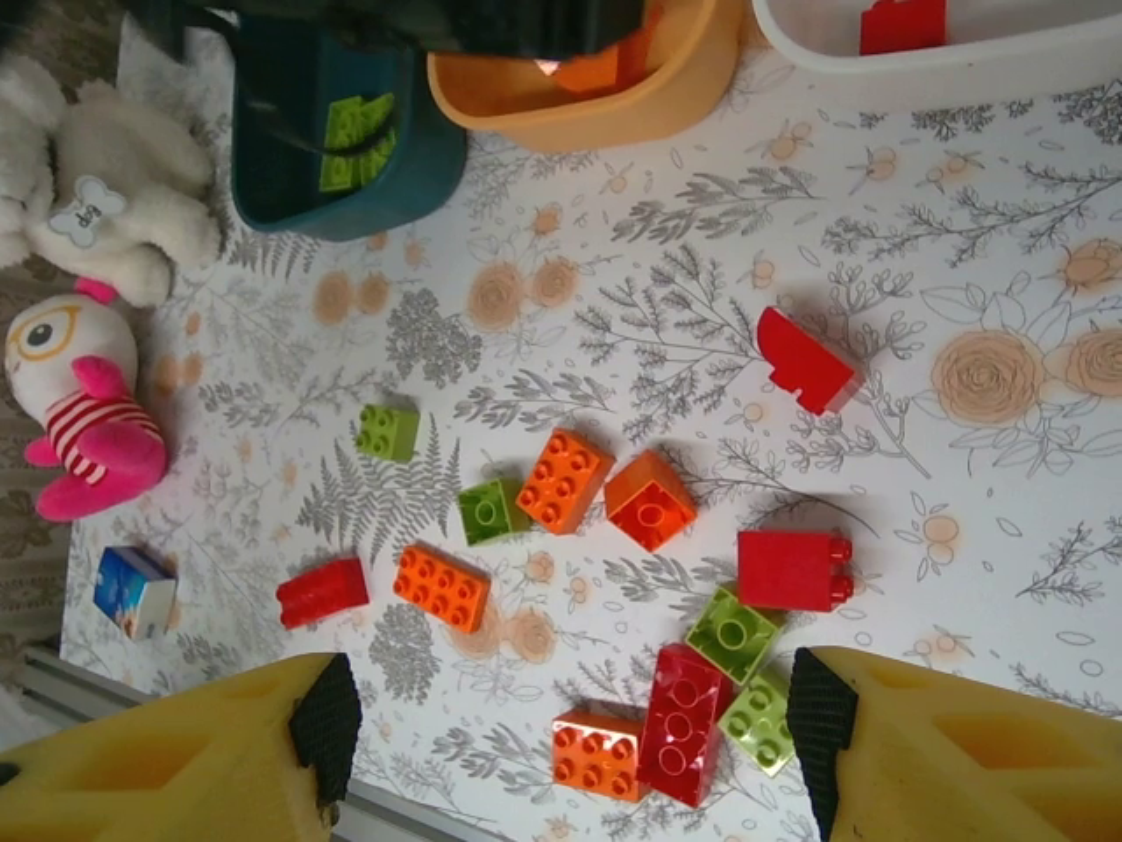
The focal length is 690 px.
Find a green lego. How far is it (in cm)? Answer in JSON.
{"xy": [733, 635], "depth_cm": 30.7}
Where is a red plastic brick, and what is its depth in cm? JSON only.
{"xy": [793, 570], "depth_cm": 28.2}
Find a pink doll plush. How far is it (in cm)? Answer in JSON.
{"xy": [72, 346], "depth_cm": 55.0}
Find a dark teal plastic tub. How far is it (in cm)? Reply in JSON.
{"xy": [302, 69], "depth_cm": 49.6}
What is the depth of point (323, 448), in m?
0.482
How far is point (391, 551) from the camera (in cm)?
44.0
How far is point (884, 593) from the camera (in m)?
0.292
